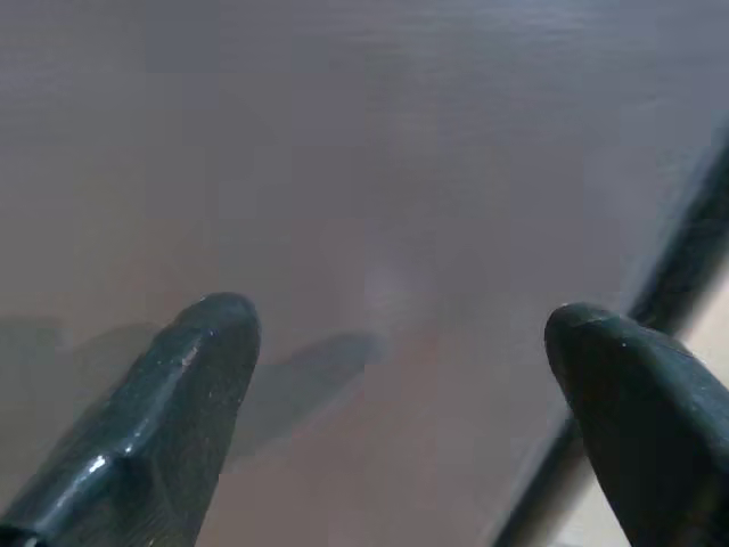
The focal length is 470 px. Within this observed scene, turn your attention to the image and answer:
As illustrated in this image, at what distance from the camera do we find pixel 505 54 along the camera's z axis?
0.382 ft

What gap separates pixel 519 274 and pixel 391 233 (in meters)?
0.04

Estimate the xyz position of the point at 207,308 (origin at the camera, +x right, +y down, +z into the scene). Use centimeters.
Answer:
(-2.9, 0.7, 8.5)

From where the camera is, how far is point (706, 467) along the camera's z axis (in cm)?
5.8

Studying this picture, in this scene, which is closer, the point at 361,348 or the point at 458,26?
the point at 458,26

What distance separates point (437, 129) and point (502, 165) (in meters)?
0.02

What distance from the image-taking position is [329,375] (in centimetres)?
15.8

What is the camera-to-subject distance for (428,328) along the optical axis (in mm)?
154

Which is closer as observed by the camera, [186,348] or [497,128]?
[186,348]

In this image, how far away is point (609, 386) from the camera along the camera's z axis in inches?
3.06

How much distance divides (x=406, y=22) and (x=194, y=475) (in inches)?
4.16

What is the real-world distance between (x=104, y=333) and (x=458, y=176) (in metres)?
0.12

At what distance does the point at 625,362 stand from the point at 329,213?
8.3 centimetres

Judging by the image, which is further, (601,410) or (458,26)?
(458,26)

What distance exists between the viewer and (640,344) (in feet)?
0.24

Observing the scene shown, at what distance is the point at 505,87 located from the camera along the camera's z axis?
0.393 feet

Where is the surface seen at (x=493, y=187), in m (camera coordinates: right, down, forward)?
(0.036, -0.024, 0.132)

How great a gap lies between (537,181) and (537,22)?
1.59 inches

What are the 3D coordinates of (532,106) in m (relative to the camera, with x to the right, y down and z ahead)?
(0.043, -0.044, 0.122)

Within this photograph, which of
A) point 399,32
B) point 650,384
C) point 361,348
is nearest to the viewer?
point 650,384

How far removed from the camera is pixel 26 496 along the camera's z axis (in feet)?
0.17

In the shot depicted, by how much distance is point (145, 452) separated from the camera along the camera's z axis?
58 millimetres

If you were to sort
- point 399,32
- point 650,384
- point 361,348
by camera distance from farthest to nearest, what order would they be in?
point 361,348 → point 399,32 → point 650,384
